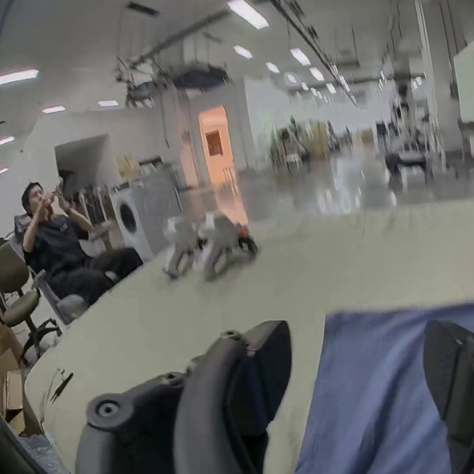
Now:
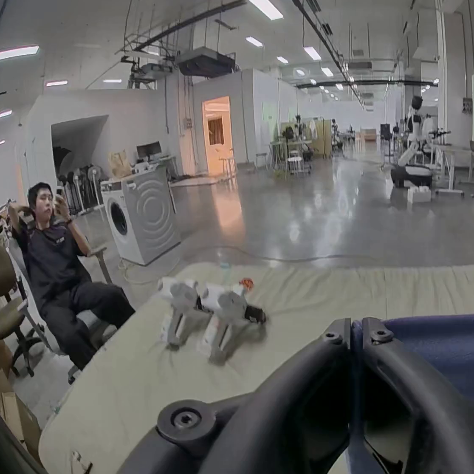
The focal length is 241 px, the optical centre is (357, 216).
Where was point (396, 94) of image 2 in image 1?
[388, 90]
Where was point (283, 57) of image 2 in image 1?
[273, 64]
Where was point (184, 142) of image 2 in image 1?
[184, 155]
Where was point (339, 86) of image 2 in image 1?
[330, 88]
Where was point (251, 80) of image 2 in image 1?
[243, 89]
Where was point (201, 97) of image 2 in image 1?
[197, 110]
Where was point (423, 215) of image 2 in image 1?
[418, 195]
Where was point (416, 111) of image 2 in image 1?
[404, 98]
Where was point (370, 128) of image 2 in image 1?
[366, 128]
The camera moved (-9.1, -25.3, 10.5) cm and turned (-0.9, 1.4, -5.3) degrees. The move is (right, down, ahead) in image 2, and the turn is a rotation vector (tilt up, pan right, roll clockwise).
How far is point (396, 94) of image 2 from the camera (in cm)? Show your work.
Match in image 1: (388, 90)
Lens distortion: too large to triangulate
Depth ~ 620.3 cm
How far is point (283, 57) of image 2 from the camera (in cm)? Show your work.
Match in image 1: (273, 64)
Lens distortion: too large to triangulate
Depth ~ 612.4 cm
